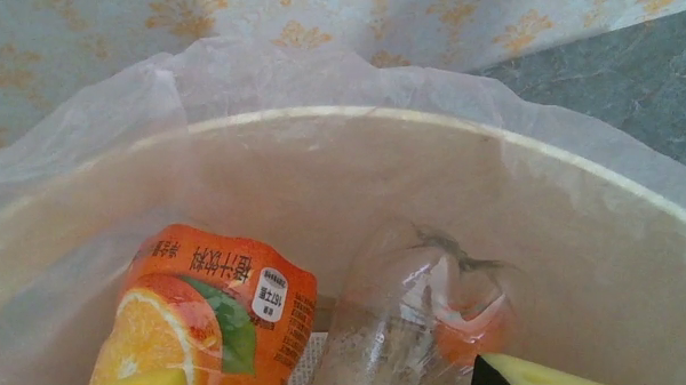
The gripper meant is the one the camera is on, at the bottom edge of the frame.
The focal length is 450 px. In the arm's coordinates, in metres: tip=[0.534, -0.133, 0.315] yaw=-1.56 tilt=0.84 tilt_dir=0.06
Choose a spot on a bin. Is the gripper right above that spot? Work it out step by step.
Bin: pixel (604, 245)
Where the gripper would land: (339, 383)
Gap right in the picture ≈ 0.067 m
Gap up in the picture ≈ 0.030 m
Picture right, in the arm's axes = (cos(yaw), sin(yaw)) = (cos(-1.56), sin(-1.56)) = (0.011, -1.000)
Picture up, in the arm's axes = (-sin(yaw), cos(yaw)) = (1.000, 0.011)
Move = gap right × picture right + gap up × picture up = 0.067 × (0.011, -1.000) + 0.030 × (1.000, 0.011) = (0.031, -0.067) m
Target = tip + move = (0.534, -0.133) + (0.031, -0.067) = (0.565, -0.200) m
Length of the move = √(0.031² + (-0.067)²) = 0.074 m
Lined up (within 0.02 m)? 0.074 ≥ 0.02, so no
